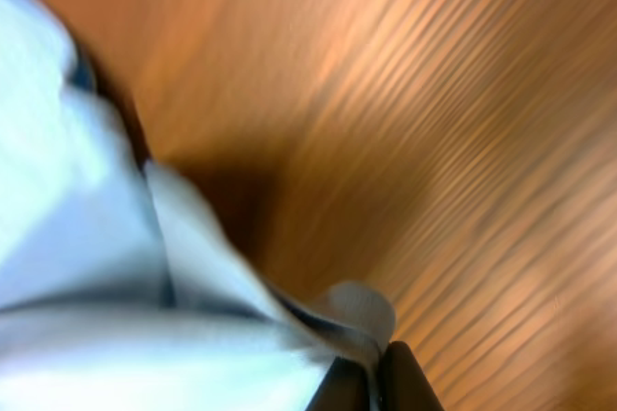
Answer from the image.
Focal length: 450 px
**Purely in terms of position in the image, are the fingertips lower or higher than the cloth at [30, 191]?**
Lower

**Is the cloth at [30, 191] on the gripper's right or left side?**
Left

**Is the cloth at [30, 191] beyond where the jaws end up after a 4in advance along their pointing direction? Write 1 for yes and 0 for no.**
1

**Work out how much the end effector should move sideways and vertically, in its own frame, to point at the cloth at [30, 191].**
Left 7.7in and down 1.1in

